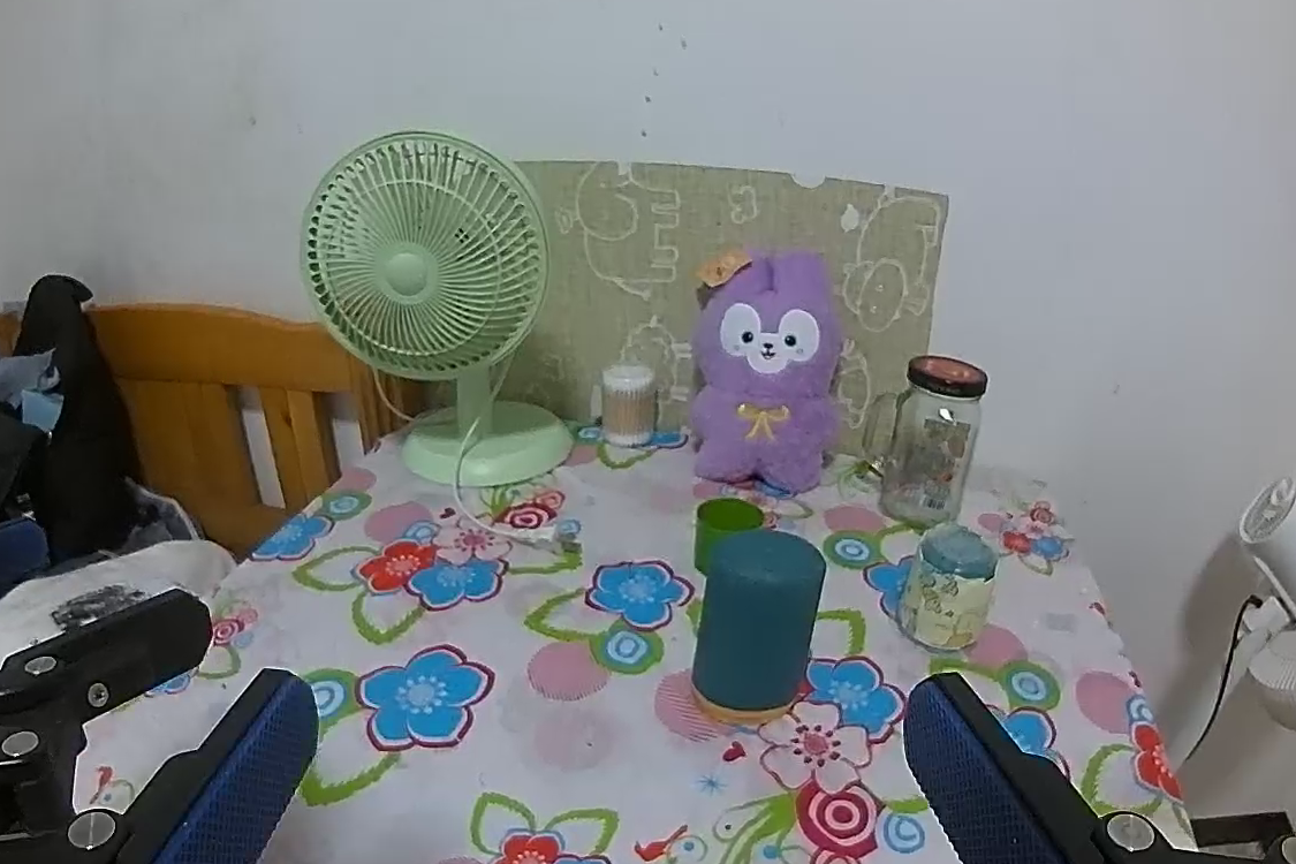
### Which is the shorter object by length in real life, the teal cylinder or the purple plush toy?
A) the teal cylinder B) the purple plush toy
A) the teal cylinder

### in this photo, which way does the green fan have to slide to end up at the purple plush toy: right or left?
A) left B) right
B) right

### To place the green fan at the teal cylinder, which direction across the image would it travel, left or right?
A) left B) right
B) right

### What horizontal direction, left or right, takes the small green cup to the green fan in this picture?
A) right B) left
B) left

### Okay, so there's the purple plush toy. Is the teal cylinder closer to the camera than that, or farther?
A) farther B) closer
B) closer

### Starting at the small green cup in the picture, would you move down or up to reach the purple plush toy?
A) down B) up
B) up

